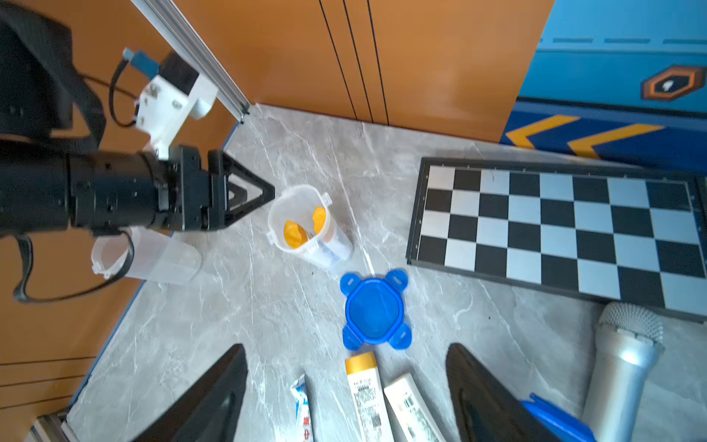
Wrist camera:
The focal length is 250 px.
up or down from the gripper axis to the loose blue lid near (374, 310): Down
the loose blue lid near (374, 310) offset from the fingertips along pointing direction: 0.20 m
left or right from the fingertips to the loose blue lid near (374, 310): Right
